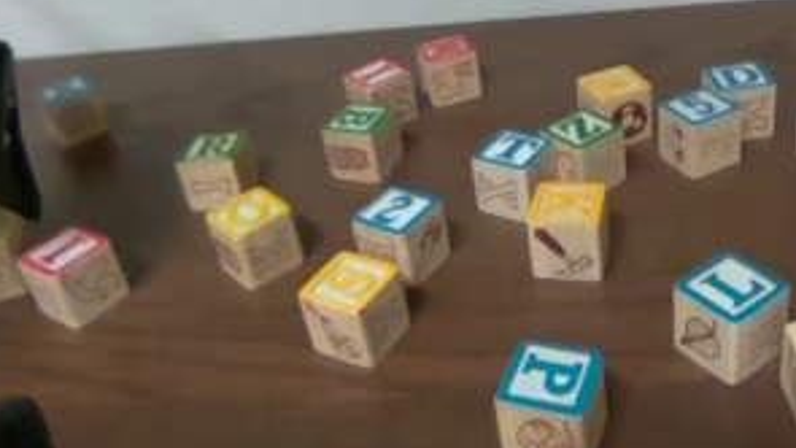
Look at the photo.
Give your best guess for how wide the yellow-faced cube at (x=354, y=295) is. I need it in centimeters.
4.7

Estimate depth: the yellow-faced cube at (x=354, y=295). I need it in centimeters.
33.6

